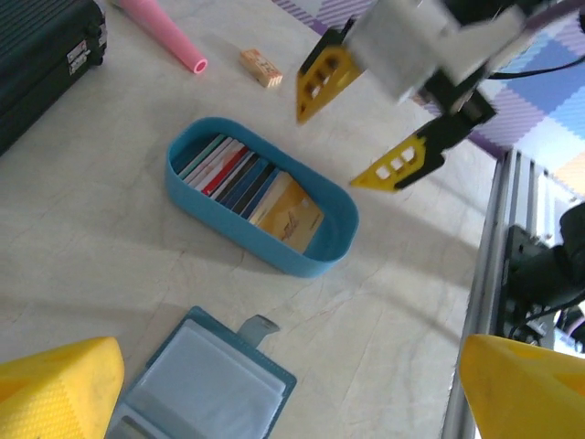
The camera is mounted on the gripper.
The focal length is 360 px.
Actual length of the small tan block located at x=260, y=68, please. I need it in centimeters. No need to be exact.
7 centimeters
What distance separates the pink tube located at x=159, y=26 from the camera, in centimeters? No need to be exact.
44 centimeters
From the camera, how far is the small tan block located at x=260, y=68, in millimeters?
482 millimeters
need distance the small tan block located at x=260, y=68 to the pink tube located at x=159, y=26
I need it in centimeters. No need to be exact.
13 centimeters
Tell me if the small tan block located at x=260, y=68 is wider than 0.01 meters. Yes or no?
yes
